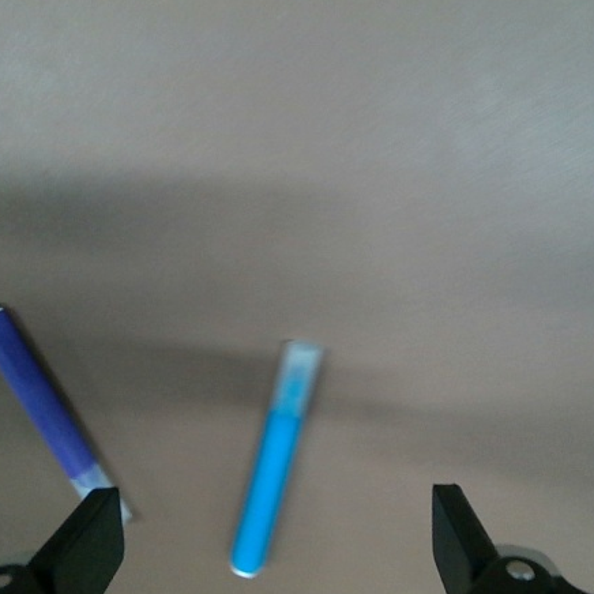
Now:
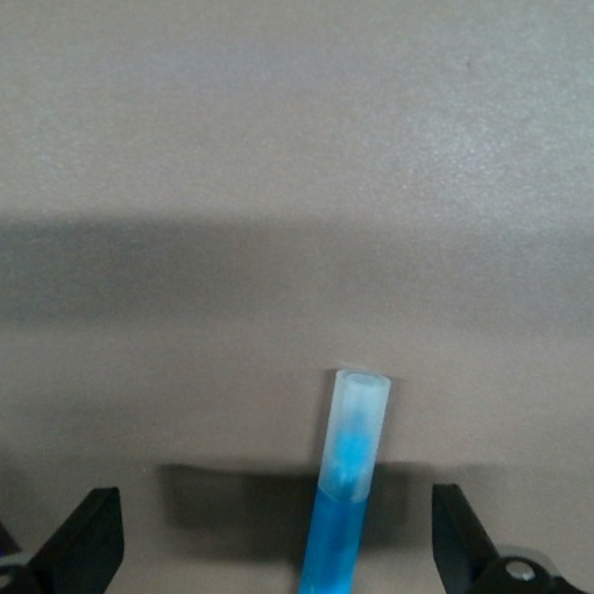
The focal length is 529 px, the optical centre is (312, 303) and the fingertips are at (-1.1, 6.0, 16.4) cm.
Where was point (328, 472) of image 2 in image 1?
[278, 400]
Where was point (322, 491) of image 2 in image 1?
[272, 411]
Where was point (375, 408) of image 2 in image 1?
[309, 365]
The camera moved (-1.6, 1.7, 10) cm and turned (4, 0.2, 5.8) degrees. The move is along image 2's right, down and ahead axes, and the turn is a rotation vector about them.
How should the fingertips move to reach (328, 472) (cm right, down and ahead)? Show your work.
Match in image 1: (278, 400)
Lens distortion: small
Without the rotation = (278, 400) rotated by (-4, -0.2, -5.8) degrees = (288, 442)
Shift in x = 288 - 328 = -40 px
Pixels from centre = 288 - 312 = -24 px
Depth = (focal length * move right - pixels from centre * move ahead) / shift = (529 * (-1.6) - (-24) * 10) / (-40) = (-846.4 - (-240)) / (-40) = -606.4 / (-40) = 15.2 cm
Right of the camera = (x - centre x) * depth / focal length = (328 - 312) * 15.2 / 529 = 0.5 cm
Down from the camera = (y - centre y) * depth / focal length = (472 - 303) * 15.2 / 529 = 4.9 cm
From the fingertips = (right, down, depth) - fingertips = (0.5, 4.9, 15.2) - (-1.1, 6.0, 16.4) = (1.6, -1.1, -1.2) cm
Would the fingertips close on that exact spot? maybe
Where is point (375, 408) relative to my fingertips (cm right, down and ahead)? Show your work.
Match in image 1: (309, 365)
Lens distortion: small
Without the rotation = (309, 365) rotated by (-4, -0.2, -5.8) degrees = (315, 403)
Shift in x = 315 - 375 = -60 px
Pixels from centre = 315 - 312 = 3 px
Depth = (focal length * move right - pixels from centre * move ahead) / shift = (529 * (-1.6) - 3 * 10) / (-60) = (-846.4 - 30) / (-60) = -876.4 / (-60) = 14.6 cm
Right of the camera = (x - centre x) * depth / focal length = (375 - 312) * 14.6 / 529 = 1.7 cm
Down from the camera = (y - centre y) * depth / focal length = (408 - 303) * 14.6 / 529 = 2.9 cm
From the fingertips = (right, down, depth) - fingertips = (1.7, 2.9, 14.6) - (-1.1, 6.0, 16.4) = (2.8, -3.1, -1.8) cm
Would the fingertips close on that exact spot? no
